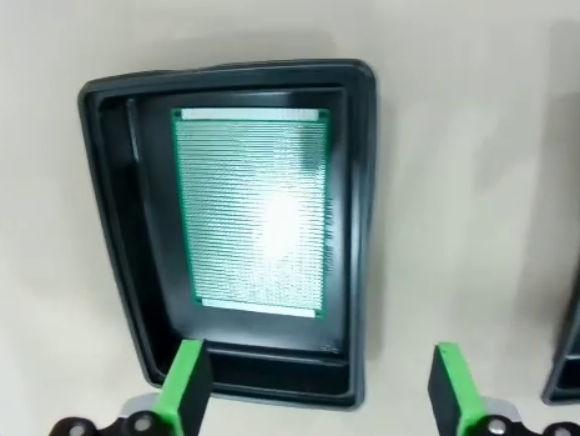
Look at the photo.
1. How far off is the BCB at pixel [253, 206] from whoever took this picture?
Maybe 233 mm.
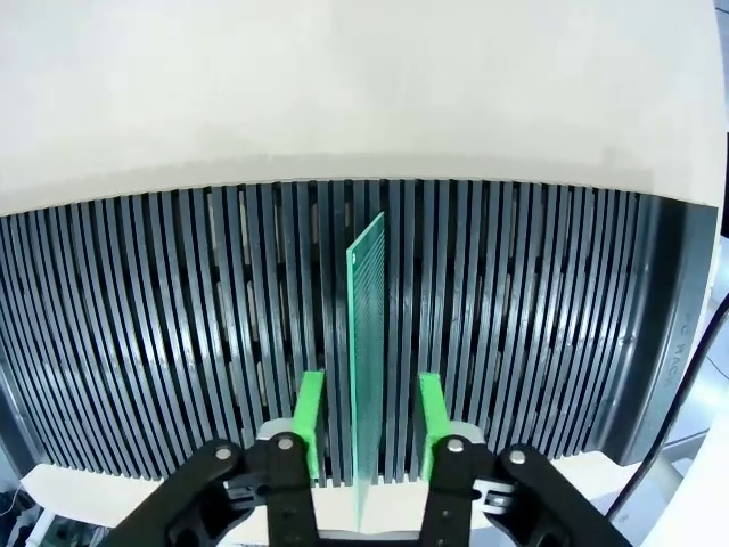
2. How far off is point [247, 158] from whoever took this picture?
Maybe 187 mm.
